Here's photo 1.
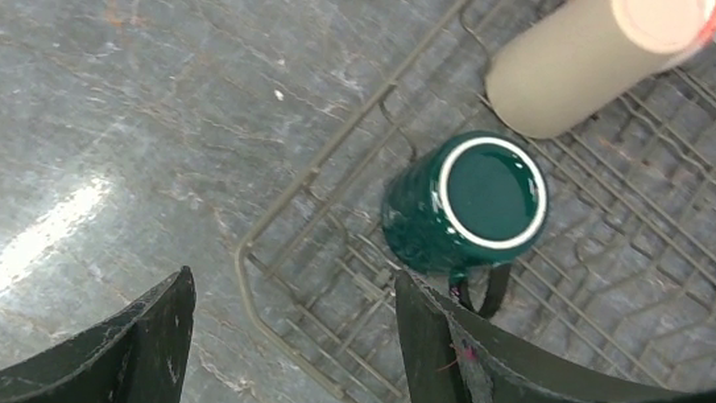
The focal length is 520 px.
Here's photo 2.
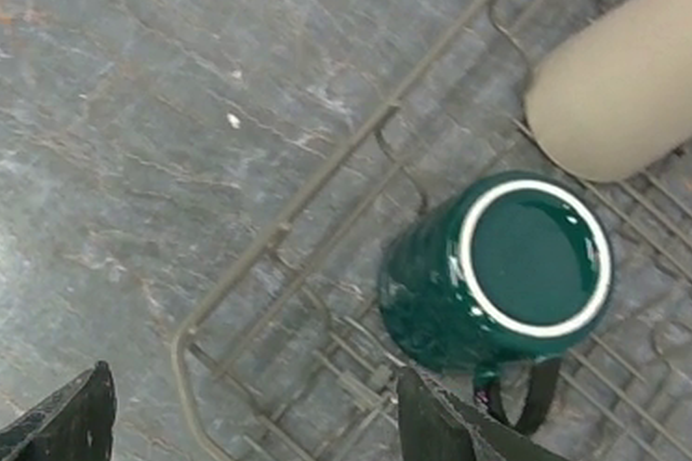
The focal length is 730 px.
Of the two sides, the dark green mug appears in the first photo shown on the right.
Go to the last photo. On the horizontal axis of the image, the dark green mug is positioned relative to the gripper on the right.
